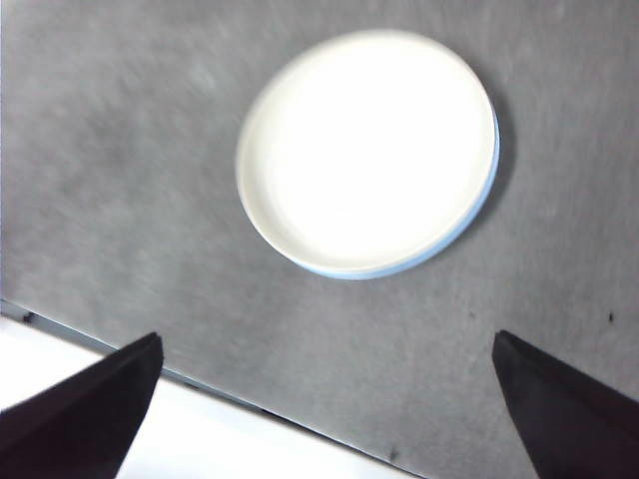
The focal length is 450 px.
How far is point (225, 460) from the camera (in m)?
0.340
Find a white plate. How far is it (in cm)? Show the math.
Location: (364, 150)
Endpoints: (256, 228), (479, 80)
Apparent span = sqrt((479 - 256)^2 + (228 - 80)^2) = 268 px
Physical span: about 20.3 cm
Distance = focal length * physical span / apparent span = 450 * 20.3 / 268 = 34.1 cm
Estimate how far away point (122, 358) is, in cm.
10.5
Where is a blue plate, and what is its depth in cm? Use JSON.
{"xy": [486, 186], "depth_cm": 31.1}
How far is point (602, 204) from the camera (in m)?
0.299
